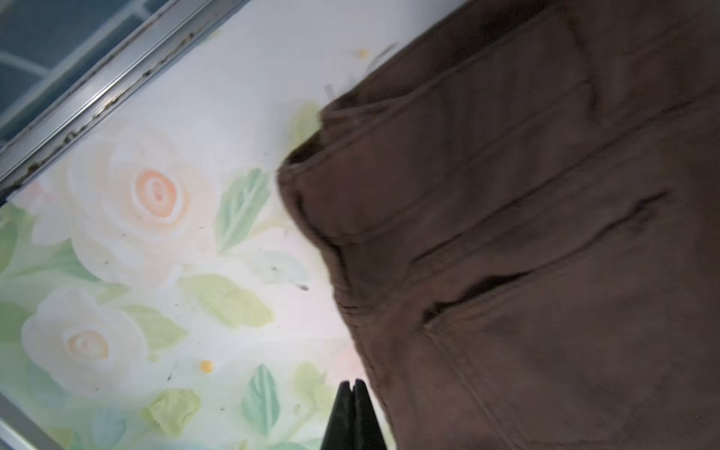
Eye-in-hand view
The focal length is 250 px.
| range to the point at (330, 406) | 6.5 in. |
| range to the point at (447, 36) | 4.9 in. |
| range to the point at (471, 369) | 5.9 in. |
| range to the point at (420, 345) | 5.9 in. |
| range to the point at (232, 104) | 5.0 in. |
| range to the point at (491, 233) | 5.3 in. |
